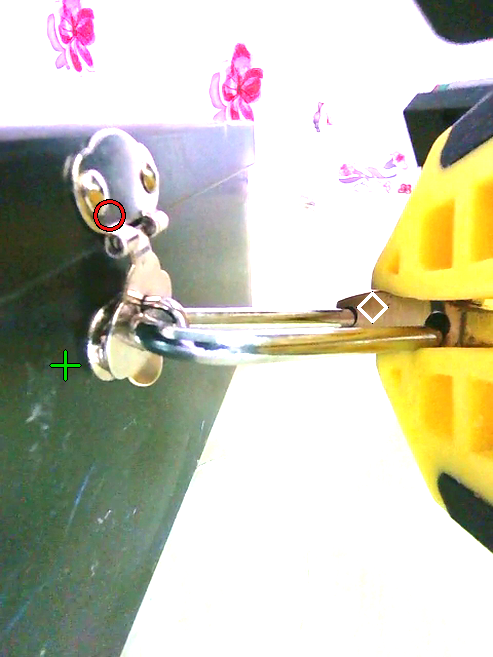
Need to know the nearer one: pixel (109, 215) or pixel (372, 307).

pixel (109, 215)

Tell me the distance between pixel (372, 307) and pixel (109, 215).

0.057 m

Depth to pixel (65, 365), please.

0.058 m

